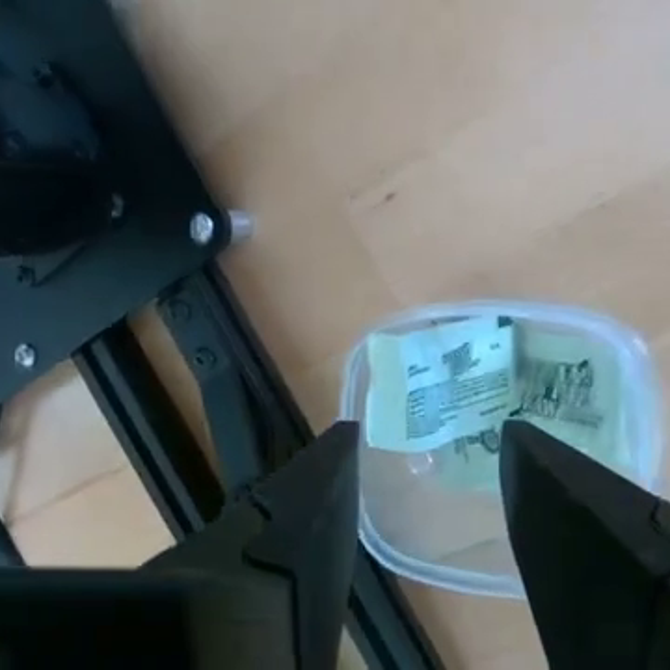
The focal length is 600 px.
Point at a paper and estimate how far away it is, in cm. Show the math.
Position in the image: (443, 365)
Edges: (369, 390), (514, 381)
Apparent size = √((514 − 369)² + (390 − 381)²) = 145 px
Physical size ≈ 4.5 cm
Distance = focal length × physical size / apparent size = 600 × 4.5 / 145 = 18.6 cm
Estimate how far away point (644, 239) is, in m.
0.20
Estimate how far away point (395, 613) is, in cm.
24.3
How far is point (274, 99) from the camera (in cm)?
22.9
